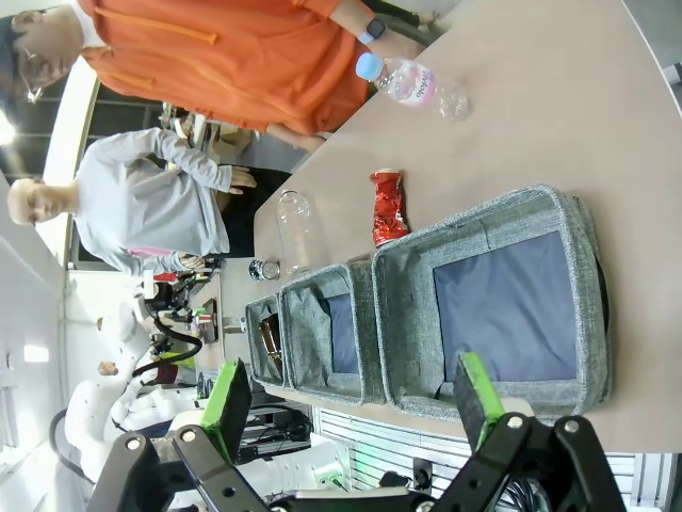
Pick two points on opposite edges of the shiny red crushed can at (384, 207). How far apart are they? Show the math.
True span ≈ 4.6 cm
Opposite edges: (375, 209), (403, 204)
Apparent span = √((403 - 375)² + (209 - 204)²) = 28 px
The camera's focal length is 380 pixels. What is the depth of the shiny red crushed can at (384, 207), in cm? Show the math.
Depth = focal length · true span / apparent span = 380 · 4.6 / 28 = 62.4 cm
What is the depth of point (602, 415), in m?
0.314
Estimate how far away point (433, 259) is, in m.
0.526
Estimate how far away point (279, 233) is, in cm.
108.0
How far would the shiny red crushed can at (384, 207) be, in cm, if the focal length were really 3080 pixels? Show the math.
Depth = focal length · true span / apparent span = 3080 · 4.6 / 28 = 506.0 cm
